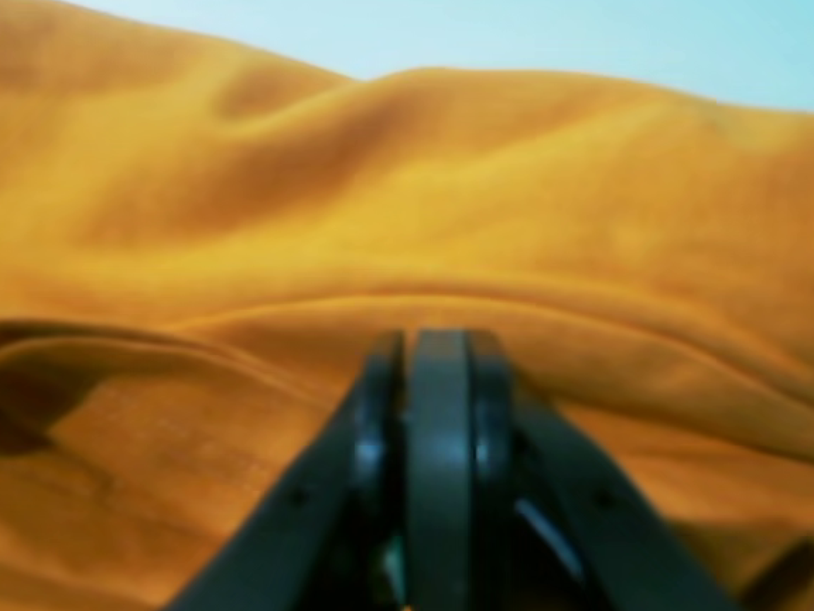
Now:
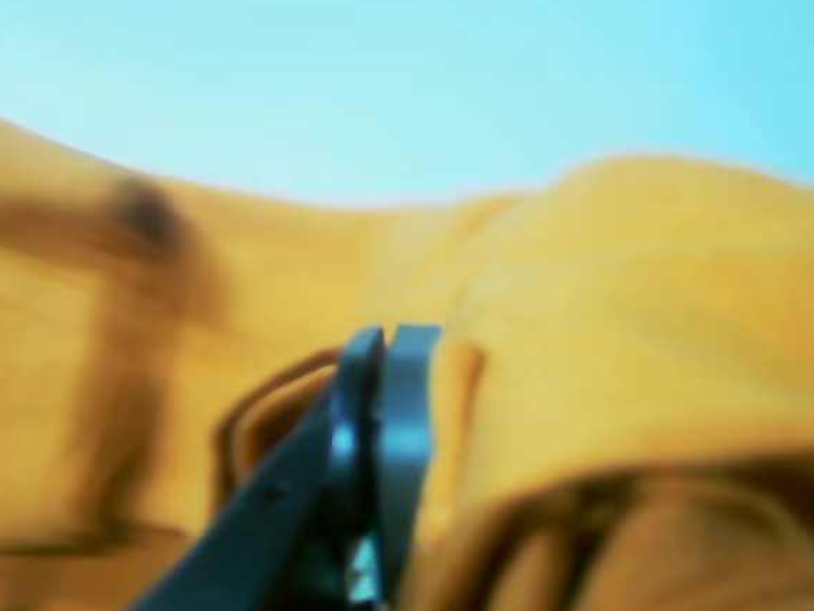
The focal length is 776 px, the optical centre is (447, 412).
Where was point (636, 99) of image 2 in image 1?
out of view
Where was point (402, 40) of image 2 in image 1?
out of view
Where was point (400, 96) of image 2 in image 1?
out of view
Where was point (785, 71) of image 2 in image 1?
out of view
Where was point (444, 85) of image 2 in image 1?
out of view
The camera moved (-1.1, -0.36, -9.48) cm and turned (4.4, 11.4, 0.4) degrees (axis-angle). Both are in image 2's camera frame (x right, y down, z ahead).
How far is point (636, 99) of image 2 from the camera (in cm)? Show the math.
Match in image 1: out of view, so can't triangulate
Estimated depth ≈ 26.7 cm
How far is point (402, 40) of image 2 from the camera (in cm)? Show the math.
Match in image 1: out of view, so can't triangulate
Estimated depth ≈ 26.4 cm
